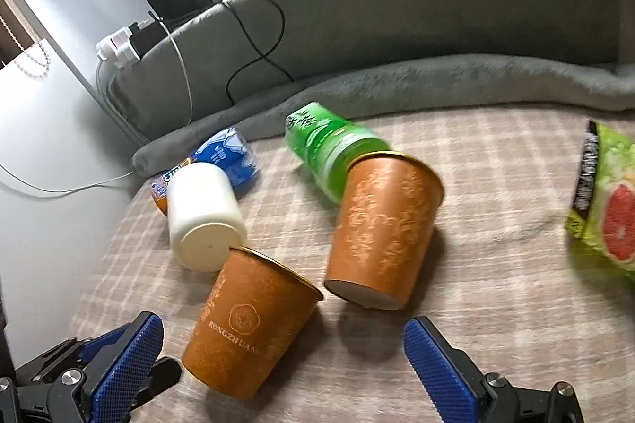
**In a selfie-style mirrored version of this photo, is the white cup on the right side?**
Yes.

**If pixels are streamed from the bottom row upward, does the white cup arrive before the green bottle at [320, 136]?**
Yes.

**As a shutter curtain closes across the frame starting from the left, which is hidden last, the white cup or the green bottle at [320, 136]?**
The green bottle.

